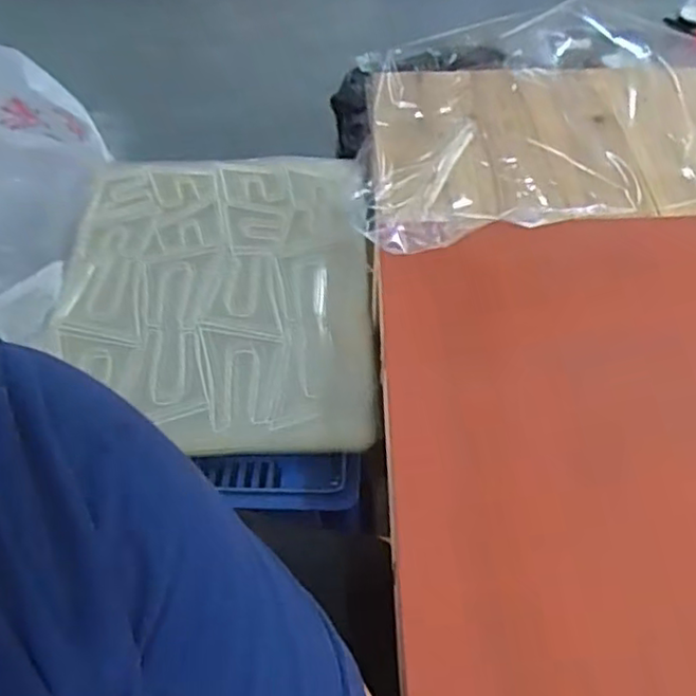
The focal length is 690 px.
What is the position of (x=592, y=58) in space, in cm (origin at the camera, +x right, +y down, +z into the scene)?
(33.1, -39.1, 93.3)

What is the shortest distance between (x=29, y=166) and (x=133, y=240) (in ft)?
1.318

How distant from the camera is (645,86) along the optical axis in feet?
2.982

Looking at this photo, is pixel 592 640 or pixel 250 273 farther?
pixel 250 273

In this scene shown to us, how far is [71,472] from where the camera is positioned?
0.593ft

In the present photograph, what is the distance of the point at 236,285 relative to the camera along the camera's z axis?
1017mm

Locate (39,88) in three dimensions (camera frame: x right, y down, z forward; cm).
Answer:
(-57.4, -48.3, 128.5)

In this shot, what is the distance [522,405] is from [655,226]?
12.18 inches

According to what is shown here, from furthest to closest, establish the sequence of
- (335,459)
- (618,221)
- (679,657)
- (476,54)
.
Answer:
(476,54), (335,459), (618,221), (679,657)

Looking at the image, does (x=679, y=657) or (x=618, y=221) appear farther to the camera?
(x=618, y=221)

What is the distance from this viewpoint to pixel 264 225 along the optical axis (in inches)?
43.56

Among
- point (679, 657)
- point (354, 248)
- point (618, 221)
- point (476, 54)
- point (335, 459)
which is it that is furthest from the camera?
point (354, 248)

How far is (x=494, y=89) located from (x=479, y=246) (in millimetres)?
352

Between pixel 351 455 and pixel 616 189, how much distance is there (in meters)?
0.448

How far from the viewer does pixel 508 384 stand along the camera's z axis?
557 mm

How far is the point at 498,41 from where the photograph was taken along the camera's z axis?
933mm

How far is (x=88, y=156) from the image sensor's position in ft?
4.262

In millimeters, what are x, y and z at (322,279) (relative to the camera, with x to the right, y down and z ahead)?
(-38, -100, 1010)

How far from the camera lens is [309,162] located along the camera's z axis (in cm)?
121.8

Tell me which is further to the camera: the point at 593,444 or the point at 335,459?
the point at 335,459

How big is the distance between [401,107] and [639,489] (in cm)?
59.7

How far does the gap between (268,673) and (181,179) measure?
1.081 metres

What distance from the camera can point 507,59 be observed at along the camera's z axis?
3.165 feet
